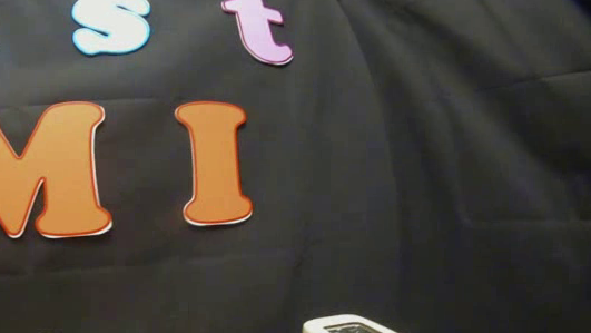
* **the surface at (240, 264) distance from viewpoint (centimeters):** 73.7
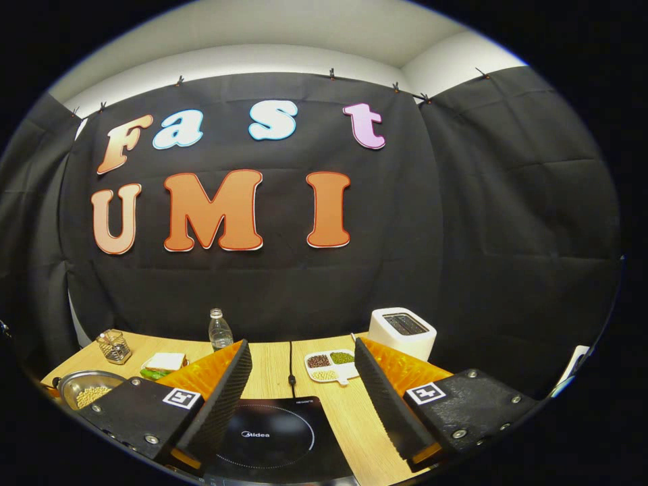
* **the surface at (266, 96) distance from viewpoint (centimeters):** 68.5
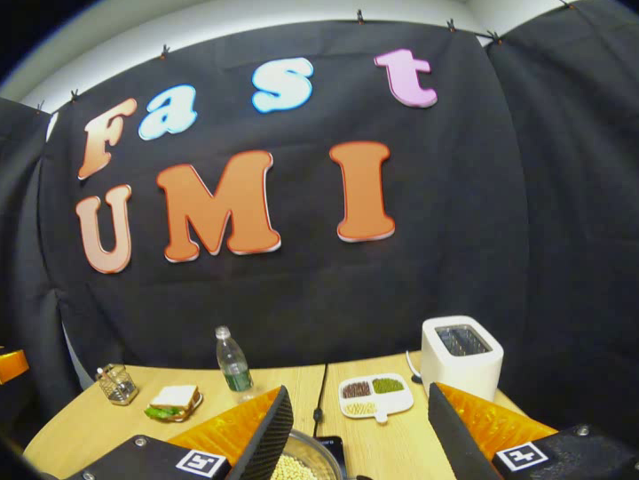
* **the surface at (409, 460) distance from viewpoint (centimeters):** 30.6
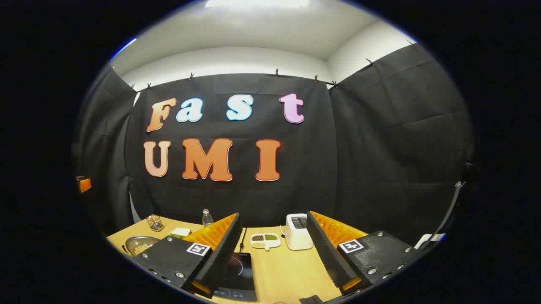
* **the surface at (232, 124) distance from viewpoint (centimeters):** 86.6
